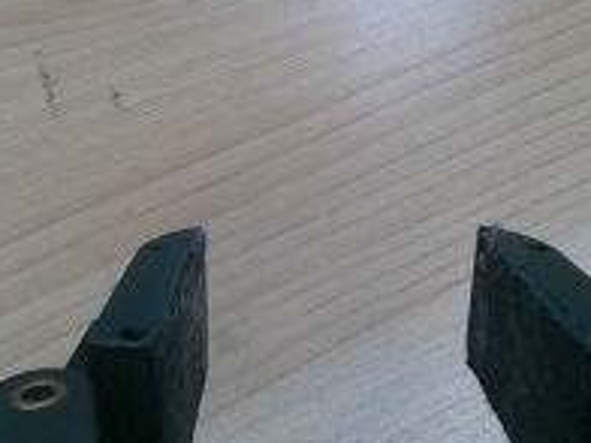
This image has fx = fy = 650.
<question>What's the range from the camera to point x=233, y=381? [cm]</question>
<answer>15.5 cm.</answer>
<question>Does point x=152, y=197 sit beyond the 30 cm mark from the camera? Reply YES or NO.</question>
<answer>NO.</answer>
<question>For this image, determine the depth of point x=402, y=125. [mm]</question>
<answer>203 mm.</answer>
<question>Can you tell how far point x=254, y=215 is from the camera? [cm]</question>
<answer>18.5 cm.</answer>
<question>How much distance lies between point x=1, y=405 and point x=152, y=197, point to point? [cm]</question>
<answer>12.7 cm.</answer>
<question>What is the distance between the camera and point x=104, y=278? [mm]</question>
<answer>174 mm.</answer>
